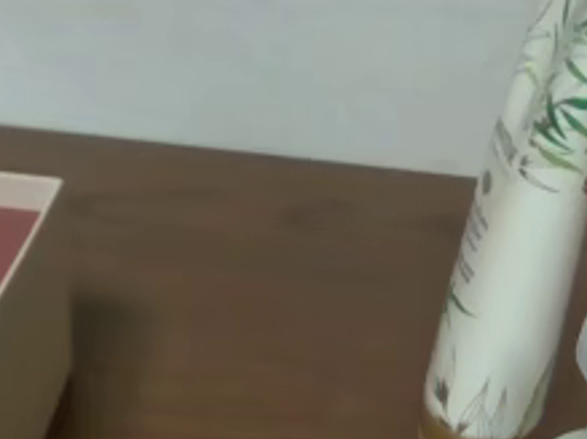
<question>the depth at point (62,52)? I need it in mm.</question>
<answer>About 599 millimeters.</answer>
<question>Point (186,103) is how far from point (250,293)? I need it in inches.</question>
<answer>Around 7.8 inches, point to point.</answer>
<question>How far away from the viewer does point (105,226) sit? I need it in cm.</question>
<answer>51.3 centimeters from the camera.</answer>
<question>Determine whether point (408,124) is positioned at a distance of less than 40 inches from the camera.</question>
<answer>Yes.</answer>
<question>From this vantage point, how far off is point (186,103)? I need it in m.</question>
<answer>Roughly 0.611 meters.</answer>
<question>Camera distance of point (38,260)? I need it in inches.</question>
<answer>About 12.6 inches.</answer>
